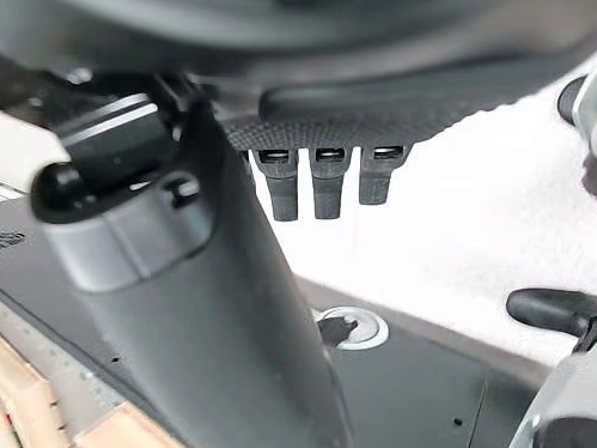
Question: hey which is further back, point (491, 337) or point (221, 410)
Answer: point (491, 337)

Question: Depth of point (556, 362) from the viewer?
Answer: 52.7 centimetres

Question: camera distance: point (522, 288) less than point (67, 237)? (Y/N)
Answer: N

